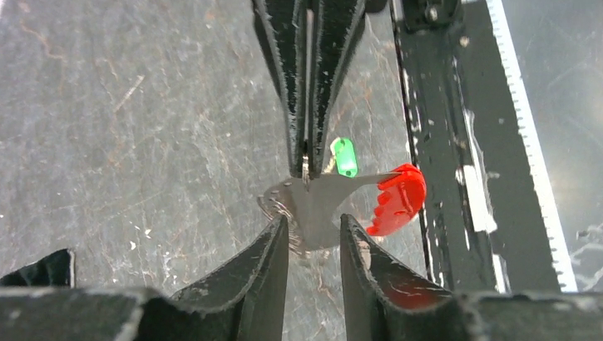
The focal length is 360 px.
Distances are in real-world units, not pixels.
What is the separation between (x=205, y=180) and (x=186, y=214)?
49 mm

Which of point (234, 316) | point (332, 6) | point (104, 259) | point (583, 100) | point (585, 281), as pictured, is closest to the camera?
point (234, 316)

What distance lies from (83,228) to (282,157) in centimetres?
28.5

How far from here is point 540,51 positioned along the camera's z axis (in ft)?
1.31

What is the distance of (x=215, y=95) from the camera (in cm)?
50.2

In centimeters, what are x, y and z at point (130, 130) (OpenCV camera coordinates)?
(-24.2, -5.7, 52.1)

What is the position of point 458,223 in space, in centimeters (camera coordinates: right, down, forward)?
(16.3, 5.5, 36.3)

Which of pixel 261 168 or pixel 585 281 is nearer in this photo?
pixel 585 281

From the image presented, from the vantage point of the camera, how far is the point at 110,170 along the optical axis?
506 millimetres

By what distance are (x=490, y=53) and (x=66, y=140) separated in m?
0.59

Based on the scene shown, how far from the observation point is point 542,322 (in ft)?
0.10

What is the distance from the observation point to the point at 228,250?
42.1 centimetres

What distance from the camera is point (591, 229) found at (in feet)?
1.07

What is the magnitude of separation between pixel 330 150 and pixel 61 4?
23.05 inches

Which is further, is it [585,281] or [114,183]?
[114,183]

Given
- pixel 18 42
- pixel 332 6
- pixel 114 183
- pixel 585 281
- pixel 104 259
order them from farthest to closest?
pixel 18 42 > pixel 114 183 > pixel 104 259 > pixel 585 281 > pixel 332 6

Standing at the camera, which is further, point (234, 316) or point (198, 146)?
point (198, 146)

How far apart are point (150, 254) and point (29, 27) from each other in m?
0.52

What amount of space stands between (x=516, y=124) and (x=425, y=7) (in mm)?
187

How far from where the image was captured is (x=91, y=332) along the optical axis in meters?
0.03

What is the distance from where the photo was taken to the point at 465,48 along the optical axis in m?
0.42

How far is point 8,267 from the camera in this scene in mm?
497

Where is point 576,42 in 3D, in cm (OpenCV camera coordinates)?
(31.0, -14.4, 38.9)
